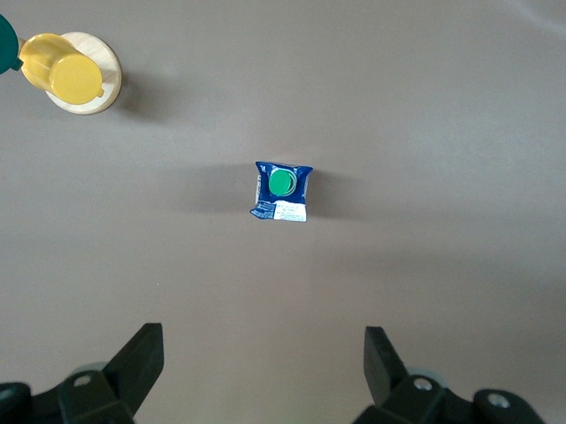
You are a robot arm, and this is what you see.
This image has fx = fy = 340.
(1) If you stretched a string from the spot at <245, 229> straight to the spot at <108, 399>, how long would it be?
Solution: 52.8 cm
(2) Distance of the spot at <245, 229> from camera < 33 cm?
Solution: no
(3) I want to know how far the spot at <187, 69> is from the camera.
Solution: 57.6 cm
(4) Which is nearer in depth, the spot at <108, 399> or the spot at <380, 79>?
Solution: the spot at <108, 399>
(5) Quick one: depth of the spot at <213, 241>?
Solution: 62.3 cm
